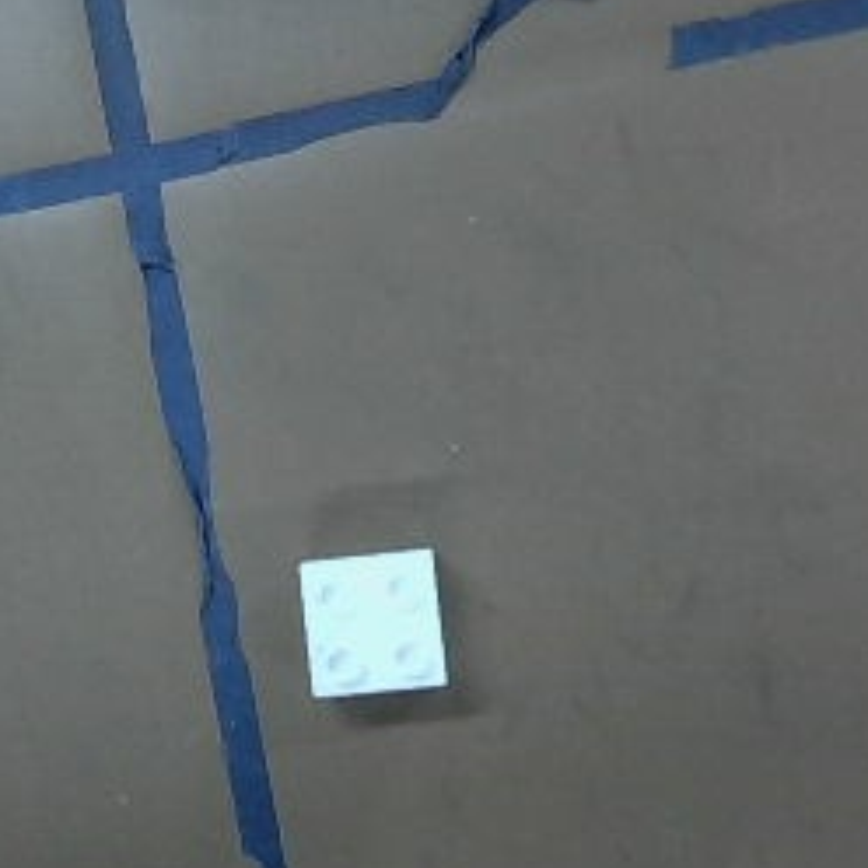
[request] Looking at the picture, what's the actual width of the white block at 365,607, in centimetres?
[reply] 3.1 centimetres
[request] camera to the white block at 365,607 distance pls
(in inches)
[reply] 14.9 inches
